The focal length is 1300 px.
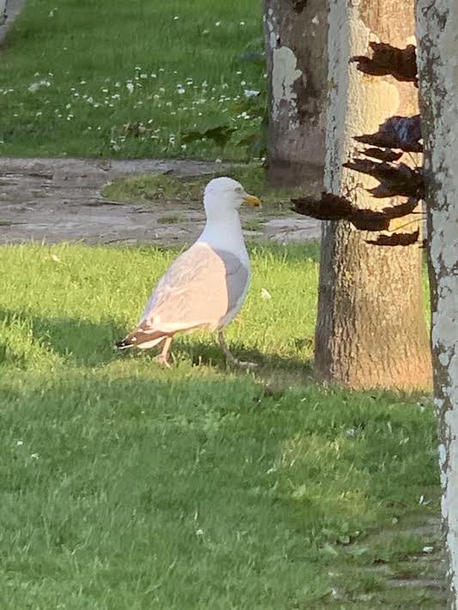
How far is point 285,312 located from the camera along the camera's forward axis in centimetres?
709

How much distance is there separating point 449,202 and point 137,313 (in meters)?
4.30

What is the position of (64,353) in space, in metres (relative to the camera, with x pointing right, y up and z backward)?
(-0.77, -0.23, -6.09)

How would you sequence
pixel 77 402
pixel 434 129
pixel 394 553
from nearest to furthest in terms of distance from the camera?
pixel 434 129 < pixel 394 553 < pixel 77 402

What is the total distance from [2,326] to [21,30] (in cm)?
1566

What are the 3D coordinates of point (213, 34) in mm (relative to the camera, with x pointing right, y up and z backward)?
(-238, 4156, -19891)

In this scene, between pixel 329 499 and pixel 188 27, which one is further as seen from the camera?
pixel 188 27

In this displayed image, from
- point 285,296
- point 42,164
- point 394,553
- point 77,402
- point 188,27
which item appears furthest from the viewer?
point 188,27

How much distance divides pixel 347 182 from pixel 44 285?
104 inches

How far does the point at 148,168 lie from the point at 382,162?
1040 centimetres

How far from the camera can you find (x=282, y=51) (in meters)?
10.8

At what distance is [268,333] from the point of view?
6.71 metres

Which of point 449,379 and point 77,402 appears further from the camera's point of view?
point 77,402

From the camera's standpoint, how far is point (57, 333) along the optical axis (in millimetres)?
6414

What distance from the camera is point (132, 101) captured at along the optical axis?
16.6m

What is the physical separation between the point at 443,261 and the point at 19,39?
18.7m

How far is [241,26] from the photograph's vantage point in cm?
2044

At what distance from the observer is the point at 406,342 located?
563 centimetres

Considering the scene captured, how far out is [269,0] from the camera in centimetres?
1056

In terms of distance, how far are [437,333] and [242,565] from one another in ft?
3.82

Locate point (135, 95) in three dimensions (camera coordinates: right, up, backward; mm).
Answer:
(-1224, 2739, -16922)

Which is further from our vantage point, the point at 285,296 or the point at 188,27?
the point at 188,27

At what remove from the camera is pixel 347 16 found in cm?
535
